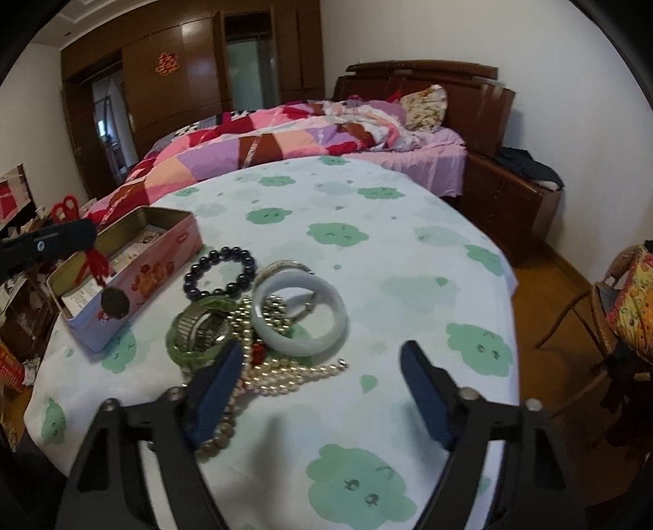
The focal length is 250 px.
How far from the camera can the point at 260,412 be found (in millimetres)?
140

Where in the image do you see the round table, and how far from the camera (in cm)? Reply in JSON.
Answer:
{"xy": [367, 212], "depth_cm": 31.2}

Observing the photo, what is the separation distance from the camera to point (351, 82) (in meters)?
1.979

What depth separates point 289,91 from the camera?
2.581m

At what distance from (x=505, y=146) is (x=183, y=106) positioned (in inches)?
130.57

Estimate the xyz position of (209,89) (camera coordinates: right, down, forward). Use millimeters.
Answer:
(-1352, -2335, 2215)

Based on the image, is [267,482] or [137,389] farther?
[137,389]

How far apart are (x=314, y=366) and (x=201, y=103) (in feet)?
11.197

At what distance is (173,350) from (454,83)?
186.4 centimetres

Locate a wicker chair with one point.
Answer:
(598, 311)

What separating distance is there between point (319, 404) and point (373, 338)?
62mm

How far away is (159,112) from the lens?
2.096 meters

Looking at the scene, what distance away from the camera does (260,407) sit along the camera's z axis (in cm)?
14.3

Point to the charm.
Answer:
(106, 285)

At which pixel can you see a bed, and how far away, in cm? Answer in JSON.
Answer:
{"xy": [285, 135], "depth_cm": 94.6}

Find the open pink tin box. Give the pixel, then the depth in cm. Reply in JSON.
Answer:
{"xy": [163, 261], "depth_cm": 23.4}

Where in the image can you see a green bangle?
[200,330]

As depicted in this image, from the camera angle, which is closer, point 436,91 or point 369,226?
point 369,226

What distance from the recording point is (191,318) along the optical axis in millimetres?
169

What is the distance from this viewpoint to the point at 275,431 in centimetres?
12.8

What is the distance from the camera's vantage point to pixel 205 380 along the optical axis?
0.078 metres

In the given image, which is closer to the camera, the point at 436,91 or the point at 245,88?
the point at 436,91

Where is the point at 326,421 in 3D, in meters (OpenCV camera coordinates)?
(0.004, 0.085, 0.131)
